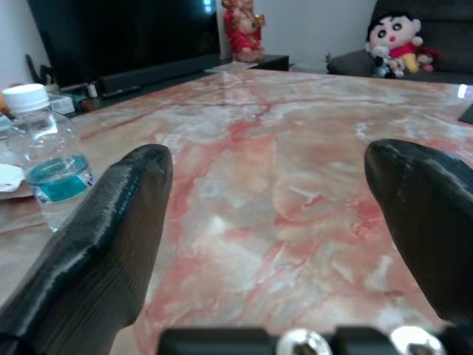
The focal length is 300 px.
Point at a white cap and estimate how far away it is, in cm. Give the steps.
Pixel: (24, 99)
Edge pixels: (22, 85), (30, 111)
Apparent size = sqrt((30 - 22)^2 + (111 - 85)^2) = 27 px
True size: about 2.1 cm
Depth = focal length * true size / apparent size = 300 * 2.1 / 27 = 23.3 cm
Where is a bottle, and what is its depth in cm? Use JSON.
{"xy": [43, 140], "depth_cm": 24.5}
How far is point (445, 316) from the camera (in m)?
0.07
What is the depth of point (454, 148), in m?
0.37
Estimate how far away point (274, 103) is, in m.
0.59
